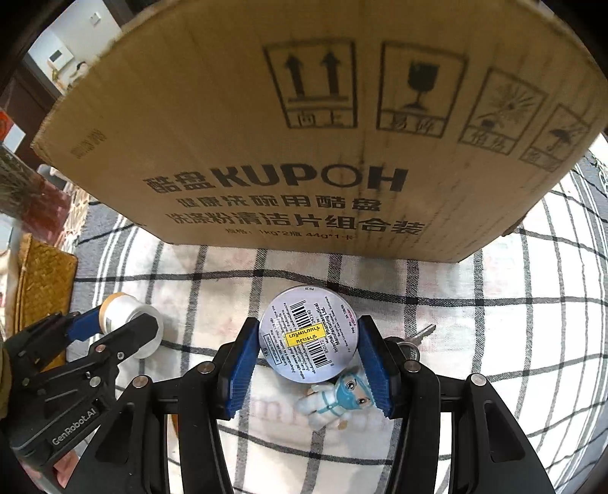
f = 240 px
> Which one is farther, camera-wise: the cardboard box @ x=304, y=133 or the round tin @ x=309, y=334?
The round tin.
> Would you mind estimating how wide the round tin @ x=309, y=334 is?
4.6 cm.
